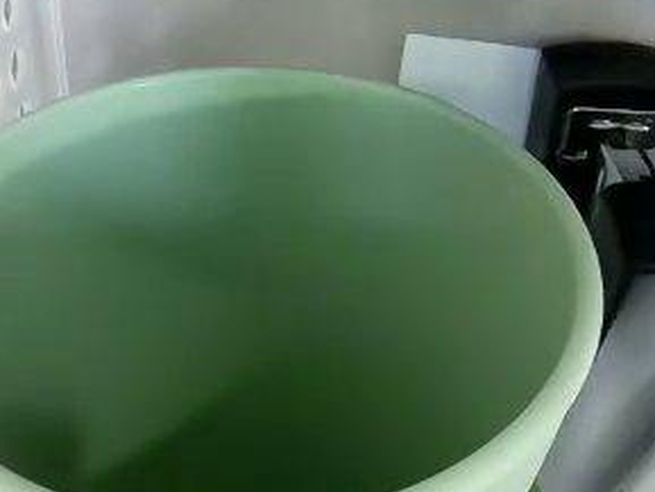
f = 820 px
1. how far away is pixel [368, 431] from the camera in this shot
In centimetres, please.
14.8 centimetres
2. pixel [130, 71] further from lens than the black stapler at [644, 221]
yes
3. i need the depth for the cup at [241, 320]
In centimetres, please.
14.2 centimetres
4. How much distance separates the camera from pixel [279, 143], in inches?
4.9 inches
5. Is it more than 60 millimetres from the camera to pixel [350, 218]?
yes
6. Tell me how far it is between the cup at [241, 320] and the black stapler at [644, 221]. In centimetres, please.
7.1 centimetres
